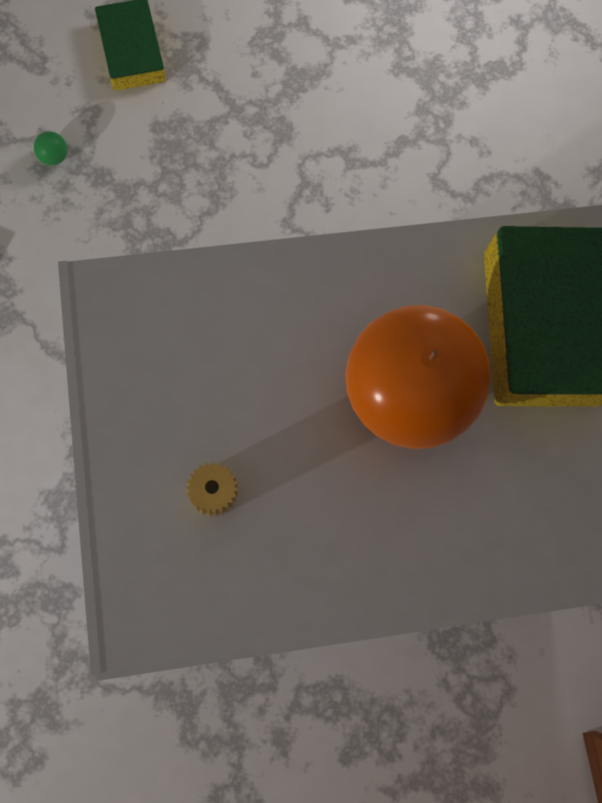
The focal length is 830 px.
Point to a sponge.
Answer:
[130, 44]

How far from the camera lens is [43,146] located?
3.261 ft

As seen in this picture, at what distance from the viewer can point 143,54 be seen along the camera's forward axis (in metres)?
1.04

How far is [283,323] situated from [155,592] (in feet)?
0.59

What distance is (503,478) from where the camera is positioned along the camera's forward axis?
506 mm

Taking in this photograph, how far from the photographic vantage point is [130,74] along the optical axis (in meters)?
1.03

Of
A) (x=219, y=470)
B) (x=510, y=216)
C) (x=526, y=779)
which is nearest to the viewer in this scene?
(x=219, y=470)

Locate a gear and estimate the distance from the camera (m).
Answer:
(208, 480), 0.472 m

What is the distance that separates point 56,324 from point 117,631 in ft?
1.92

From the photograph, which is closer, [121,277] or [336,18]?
[121,277]

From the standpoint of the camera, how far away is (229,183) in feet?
3.41

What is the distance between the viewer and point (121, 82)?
1.05 meters

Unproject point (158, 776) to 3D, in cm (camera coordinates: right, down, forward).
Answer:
(-14.9, 39.2, 86.7)

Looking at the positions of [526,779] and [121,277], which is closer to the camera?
[121,277]

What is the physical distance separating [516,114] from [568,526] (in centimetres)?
75.0

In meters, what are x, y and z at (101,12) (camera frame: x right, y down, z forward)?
(-0.253, -0.492, 1.051)

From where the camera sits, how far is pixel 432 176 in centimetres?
105.8

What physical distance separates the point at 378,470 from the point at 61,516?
53.4 centimetres

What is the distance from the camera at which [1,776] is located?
2.815 feet
